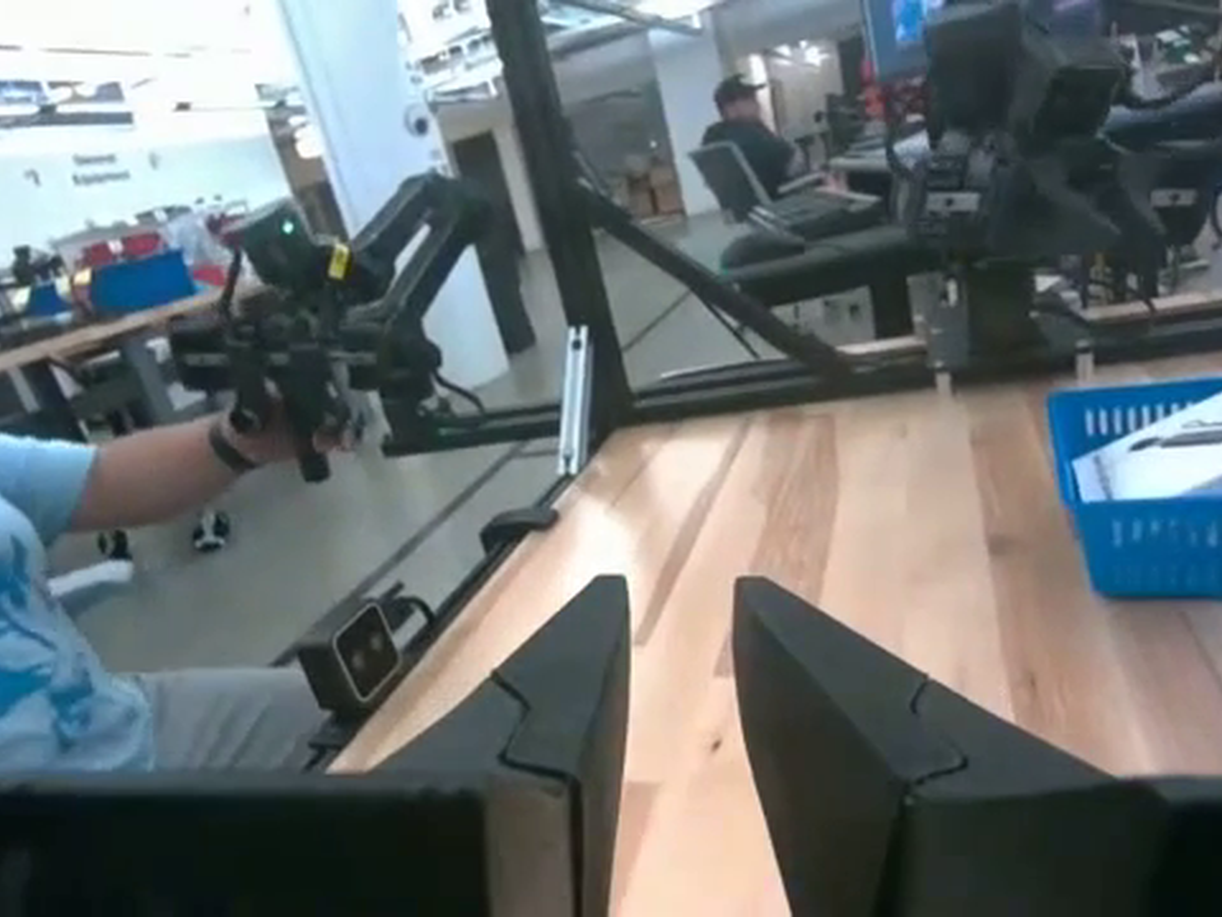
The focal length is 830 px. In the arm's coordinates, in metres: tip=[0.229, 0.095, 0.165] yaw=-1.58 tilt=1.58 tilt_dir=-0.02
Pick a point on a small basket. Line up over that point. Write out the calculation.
Small basket: at (1169, 548)
Where the gripper would land: below the picture
Error right in the picture ≈ 0.216 m
Error up in the picture ≈ 0.235 m
Picture right, in the arm's axes = (cos(yaw), sin(yaw)) = (cos(-1.58), sin(-1.58)) = (-0.009, -1.000)
Picture up, in the arm's axes = (-sin(yaw), cos(yaw)) = (1.000, -0.009)
Move = error right × picture right + error up × picture up = 0.216 × (-0.009, -1.000) + 0.235 × (1.000, -0.009) = (0.233, -0.218) m
Goal = tip + move = (0.229, 0.095) + (0.233, -0.218) = (0.462, -0.123) m
Distance to move = √(0.233² + (-0.218)²) = 0.319 m
Already lined up (within 0.02 m)? 0.319 ≥ 0.02, so no
